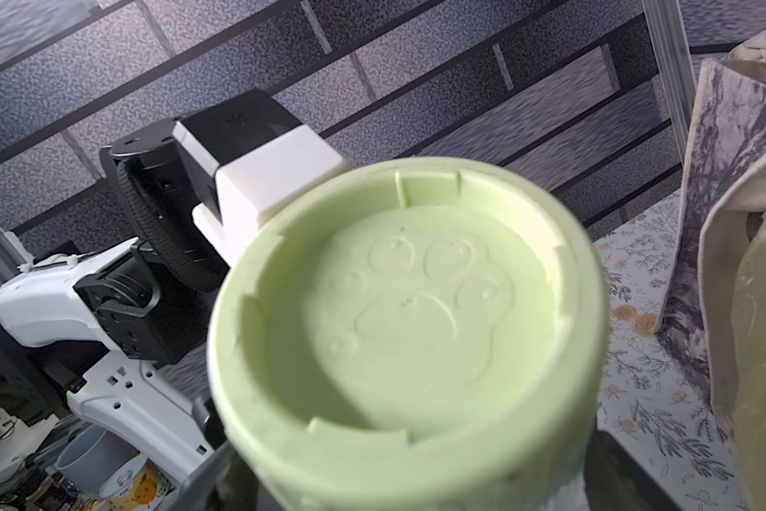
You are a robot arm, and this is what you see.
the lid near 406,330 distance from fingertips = 32 millimeters
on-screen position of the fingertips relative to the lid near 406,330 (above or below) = below
